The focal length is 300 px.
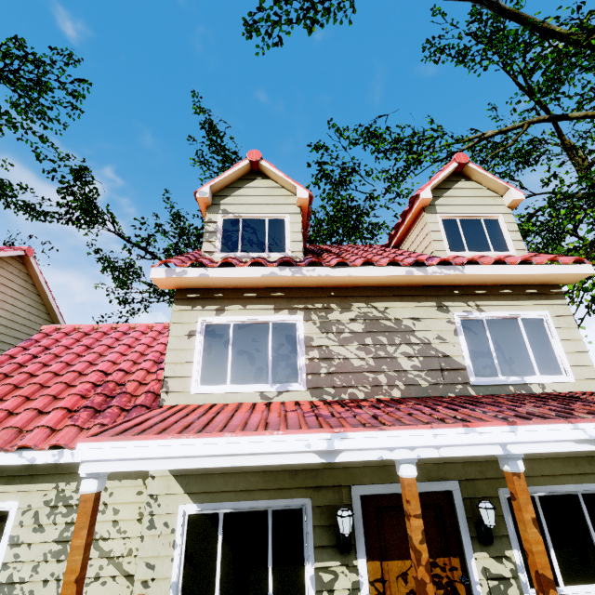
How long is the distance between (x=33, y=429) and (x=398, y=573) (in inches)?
259

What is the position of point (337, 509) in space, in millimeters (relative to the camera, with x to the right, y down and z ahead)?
(596, 3119, 4387)

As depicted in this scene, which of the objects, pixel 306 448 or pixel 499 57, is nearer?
pixel 306 448

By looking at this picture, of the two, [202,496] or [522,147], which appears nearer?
[202,496]

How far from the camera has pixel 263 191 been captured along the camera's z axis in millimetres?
6926

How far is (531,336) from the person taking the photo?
19.3 feet

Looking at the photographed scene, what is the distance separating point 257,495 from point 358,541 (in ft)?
5.32

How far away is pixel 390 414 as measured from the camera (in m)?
3.82

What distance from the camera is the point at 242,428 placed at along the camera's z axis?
10.7ft

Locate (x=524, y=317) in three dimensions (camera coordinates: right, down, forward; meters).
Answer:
(4.60, 0.40, 6.02)

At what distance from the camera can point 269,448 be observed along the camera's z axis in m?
3.05

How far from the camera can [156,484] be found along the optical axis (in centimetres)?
459

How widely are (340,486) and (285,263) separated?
4102 mm

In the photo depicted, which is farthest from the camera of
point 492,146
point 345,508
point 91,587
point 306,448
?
point 492,146

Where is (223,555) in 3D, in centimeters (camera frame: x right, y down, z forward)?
(-108, 376, 434)

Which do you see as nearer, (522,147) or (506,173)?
(522,147)

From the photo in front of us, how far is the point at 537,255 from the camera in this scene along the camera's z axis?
22.3 ft

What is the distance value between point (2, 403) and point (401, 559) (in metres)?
7.94

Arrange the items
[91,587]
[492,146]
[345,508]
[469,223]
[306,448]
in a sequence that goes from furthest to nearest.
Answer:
[492,146]
[469,223]
[91,587]
[345,508]
[306,448]

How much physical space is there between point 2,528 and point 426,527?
7.03 m

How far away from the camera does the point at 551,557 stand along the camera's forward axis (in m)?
4.50

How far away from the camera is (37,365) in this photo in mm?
7219

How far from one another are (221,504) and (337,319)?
356cm
